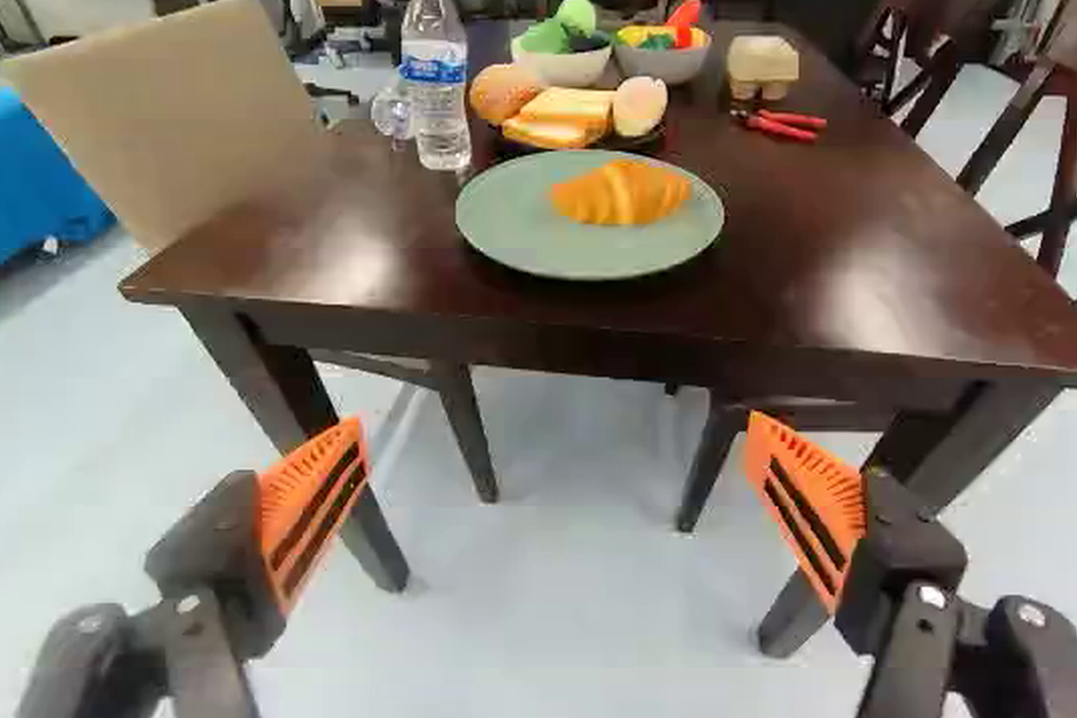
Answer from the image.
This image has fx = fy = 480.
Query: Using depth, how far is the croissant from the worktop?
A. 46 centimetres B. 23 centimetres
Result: B
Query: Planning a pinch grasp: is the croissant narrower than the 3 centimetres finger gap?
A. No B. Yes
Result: A
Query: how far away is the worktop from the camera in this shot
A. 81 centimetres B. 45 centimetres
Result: B
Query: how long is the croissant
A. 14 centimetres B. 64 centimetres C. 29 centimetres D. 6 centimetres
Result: A
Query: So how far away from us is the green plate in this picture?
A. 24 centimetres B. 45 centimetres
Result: B
